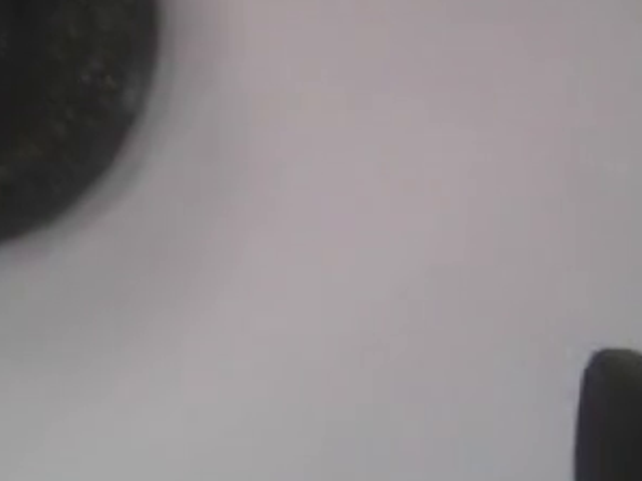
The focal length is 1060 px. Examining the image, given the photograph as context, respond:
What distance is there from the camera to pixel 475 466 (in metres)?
0.207

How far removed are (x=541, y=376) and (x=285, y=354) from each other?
48mm

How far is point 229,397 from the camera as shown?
0.207 metres

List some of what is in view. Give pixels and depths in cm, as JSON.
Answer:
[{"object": "translucent white tray", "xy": [354, 290], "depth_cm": 20.8}]

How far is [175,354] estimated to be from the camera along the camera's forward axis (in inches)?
8.15

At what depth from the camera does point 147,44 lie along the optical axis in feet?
0.687

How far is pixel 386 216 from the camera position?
0.208 metres

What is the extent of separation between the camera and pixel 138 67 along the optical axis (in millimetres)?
209

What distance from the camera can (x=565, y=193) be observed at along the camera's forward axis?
209 mm

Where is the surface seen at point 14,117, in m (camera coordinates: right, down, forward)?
(-0.062, -0.025, 0.209)

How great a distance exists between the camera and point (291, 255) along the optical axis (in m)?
0.208

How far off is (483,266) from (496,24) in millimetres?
46

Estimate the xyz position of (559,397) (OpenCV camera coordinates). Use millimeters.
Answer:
(44, 29, 208)

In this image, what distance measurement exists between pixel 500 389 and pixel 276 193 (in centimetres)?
5.6
